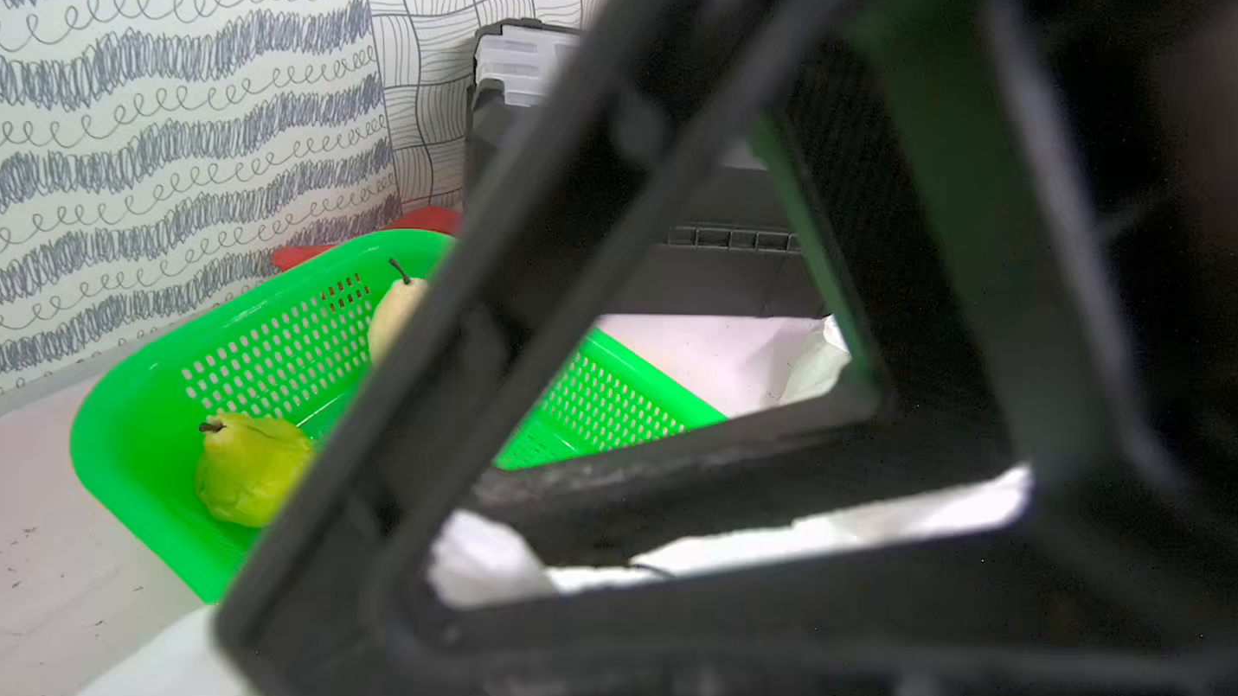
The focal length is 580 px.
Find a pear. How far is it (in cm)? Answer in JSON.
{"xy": [254, 459], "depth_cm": 34.8}
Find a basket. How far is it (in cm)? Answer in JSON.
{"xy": [272, 355], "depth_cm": 40.4}
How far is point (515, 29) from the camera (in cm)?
51.1
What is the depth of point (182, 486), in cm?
35.5
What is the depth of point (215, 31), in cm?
40.4
